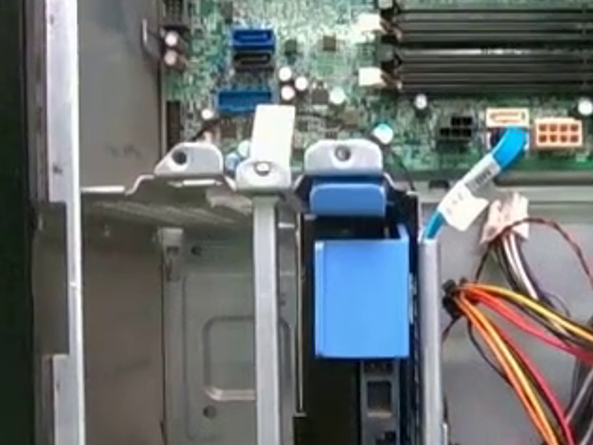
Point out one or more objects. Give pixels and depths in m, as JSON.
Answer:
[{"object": "disk", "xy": [376, 444], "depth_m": 0.168}]

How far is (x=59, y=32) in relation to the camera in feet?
0.542

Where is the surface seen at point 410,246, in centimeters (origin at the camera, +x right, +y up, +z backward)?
(2.7, -0.6, -17.5)

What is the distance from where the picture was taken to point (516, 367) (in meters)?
0.245

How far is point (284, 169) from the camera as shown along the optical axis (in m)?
0.168

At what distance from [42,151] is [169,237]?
166 mm

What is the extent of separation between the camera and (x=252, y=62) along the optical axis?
1.022 feet

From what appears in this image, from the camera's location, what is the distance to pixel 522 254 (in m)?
0.292

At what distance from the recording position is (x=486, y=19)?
0.993ft

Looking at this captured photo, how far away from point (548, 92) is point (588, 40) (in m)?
0.026

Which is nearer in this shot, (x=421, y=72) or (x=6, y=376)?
(x=6, y=376)

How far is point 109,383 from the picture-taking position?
0.822ft

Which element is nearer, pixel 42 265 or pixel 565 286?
pixel 42 265

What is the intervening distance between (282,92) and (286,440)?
0.167m

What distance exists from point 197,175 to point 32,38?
4.3 centimetres

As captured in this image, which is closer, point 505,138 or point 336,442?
point 336,442

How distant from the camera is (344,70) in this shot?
0.311 metres

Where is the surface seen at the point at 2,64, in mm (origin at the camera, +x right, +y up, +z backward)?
(-59, 32, -159)
